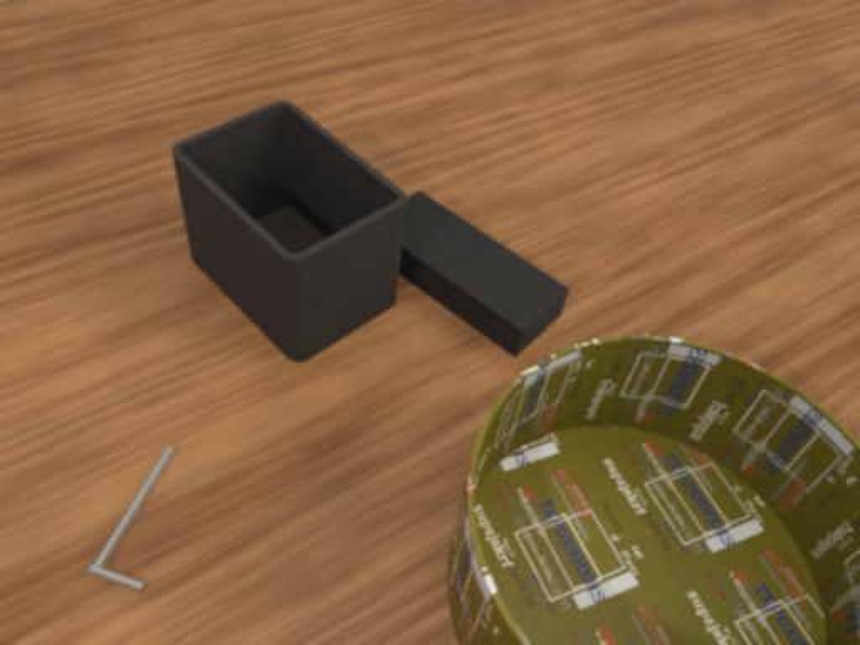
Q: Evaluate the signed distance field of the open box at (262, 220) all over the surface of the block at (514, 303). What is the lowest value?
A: 7 mm
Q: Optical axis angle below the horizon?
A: 50°
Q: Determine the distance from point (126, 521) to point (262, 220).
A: 144 mm
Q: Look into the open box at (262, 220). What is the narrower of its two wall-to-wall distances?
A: 48 mm
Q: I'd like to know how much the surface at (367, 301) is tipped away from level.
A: 90°
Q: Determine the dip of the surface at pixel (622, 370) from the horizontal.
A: 89°
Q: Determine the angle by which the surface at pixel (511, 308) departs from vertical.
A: 90°
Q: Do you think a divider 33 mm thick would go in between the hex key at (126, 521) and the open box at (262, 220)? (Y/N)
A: Y
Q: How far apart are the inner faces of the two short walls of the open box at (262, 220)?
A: 70 mm
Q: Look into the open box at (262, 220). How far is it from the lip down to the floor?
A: 53 mm
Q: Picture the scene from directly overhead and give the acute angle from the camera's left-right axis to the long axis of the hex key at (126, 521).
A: 72°
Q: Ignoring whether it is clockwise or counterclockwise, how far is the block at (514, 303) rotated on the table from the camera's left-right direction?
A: 41°
